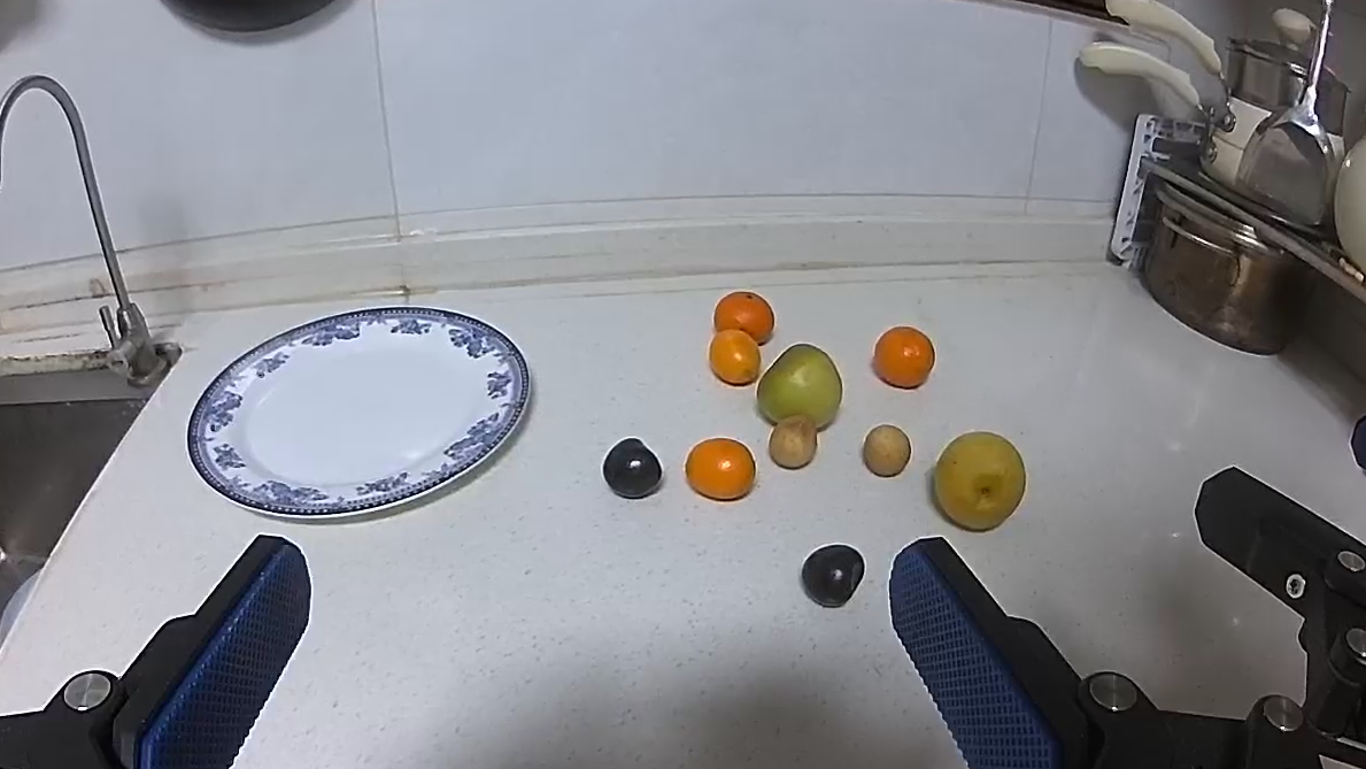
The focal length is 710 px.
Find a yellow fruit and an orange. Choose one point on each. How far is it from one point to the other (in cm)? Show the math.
Yellow fruit: pixel (981, 482), depth: about 30.2 cm
Orange: pixel (719, 466), depth: about 34.2 cm
Gap in the image plane: about 12.6 cm
Depth gap = 34.2 - 30.2 = 4.0 cm
Total distance = sqrt(gap in the image plane^2 + depth gap^2) = sqrt(12.6^2 + 4.0^2) = 13.2 cm
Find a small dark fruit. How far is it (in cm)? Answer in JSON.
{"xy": [630, 466], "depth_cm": 34.7}
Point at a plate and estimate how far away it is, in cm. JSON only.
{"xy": [368, 409], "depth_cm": 42.1}
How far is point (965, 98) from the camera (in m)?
0.540
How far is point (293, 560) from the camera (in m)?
0.099
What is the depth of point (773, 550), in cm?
32.1
